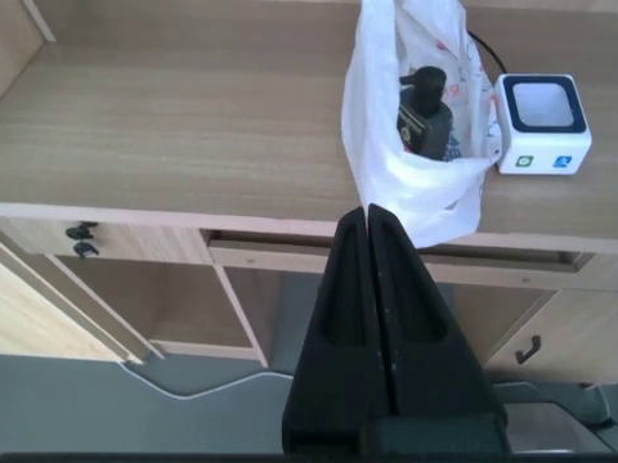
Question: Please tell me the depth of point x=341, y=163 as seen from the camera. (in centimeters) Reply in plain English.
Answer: Relative to the camera, point x=341, y=163 sits at a depth of 53.2 centimeters.

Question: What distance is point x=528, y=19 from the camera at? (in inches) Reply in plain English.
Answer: In camera coordinates, point x=528, y=19 has a depth of 28.2 inches.

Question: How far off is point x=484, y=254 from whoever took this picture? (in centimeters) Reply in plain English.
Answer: Measured from the camera, point x=484, y=254 is 56.8 centimeters away.

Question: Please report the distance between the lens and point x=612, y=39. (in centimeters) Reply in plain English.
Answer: From the viewpoint of this photo, point x=612, y=39 is 67.5 centimeters away.

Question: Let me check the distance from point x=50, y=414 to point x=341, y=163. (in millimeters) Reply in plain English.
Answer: Point x=341, y=163 lies at a distance from point x=50, y=414 of about 1015 millimeters.

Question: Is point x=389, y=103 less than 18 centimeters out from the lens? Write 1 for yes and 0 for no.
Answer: 0

